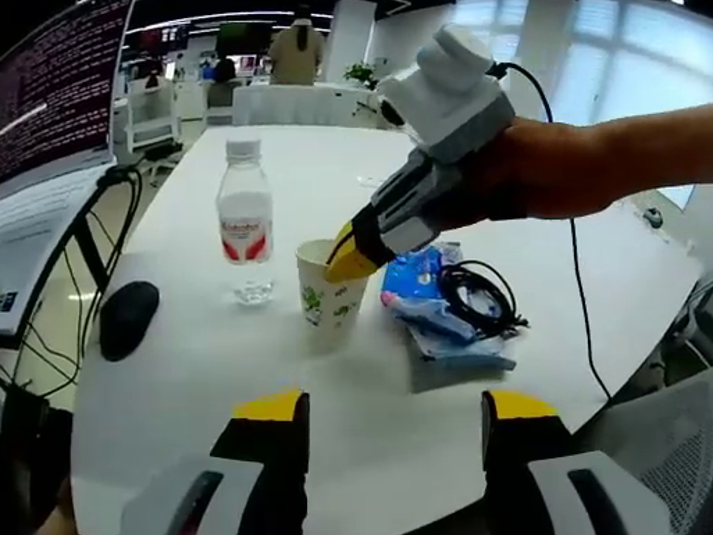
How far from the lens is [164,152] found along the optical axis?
2288mm

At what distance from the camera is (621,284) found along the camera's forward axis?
1.450 feet

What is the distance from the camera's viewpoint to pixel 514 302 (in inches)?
12.99

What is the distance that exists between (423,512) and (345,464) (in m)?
0.07

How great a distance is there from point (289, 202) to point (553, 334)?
471 millimetres

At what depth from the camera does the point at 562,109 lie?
6.769 ft

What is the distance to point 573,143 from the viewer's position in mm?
127

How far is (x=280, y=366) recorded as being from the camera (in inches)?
10.04

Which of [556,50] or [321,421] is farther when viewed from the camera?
[556,50]

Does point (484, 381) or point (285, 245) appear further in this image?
point (285, 245)

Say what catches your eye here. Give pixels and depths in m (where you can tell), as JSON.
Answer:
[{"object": "grey mesh chair", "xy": [680, 428]}, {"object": "monitor", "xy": [57, 81]}, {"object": "potted plant", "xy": [360, 74], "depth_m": 3.221}, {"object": "white sloped desk panel", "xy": [6, 261]}, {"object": "standing person", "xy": [296, 49], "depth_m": 2.118}]

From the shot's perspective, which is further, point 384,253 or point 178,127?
point 178,127

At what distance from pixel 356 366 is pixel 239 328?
0.12 meters

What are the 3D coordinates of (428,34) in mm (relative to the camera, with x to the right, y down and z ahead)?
(1063, -3979, 3717)

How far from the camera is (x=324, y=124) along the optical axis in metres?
1.14

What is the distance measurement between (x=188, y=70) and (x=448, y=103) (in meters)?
4.46

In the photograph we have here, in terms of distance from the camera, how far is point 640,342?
0.31 metres

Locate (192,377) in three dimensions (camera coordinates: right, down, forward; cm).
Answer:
(-15.5, 9.9, 22.8)
